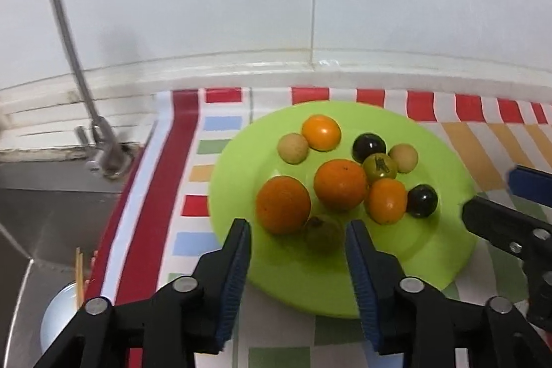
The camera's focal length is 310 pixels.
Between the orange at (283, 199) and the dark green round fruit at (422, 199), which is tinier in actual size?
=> The dark green round fruit
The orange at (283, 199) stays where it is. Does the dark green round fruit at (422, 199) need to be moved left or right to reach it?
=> Left
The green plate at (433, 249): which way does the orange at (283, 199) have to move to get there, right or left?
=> Right
